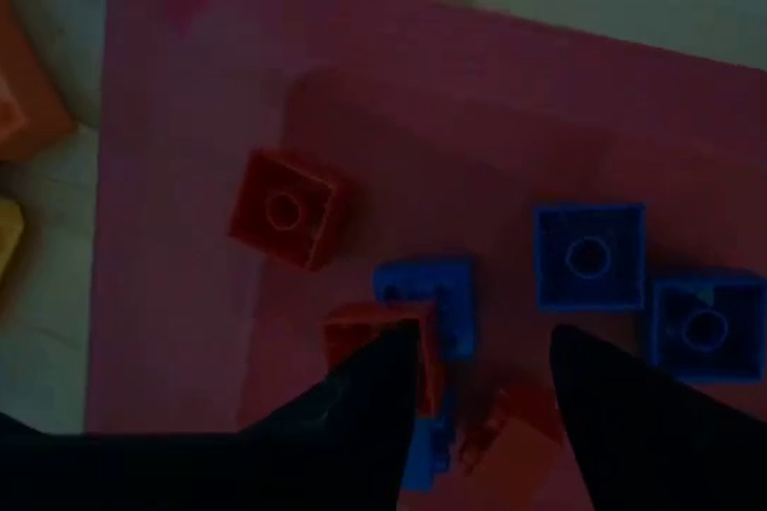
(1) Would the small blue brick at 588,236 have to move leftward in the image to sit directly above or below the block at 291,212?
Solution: yes
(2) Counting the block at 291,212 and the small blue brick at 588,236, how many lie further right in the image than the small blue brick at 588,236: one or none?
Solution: none
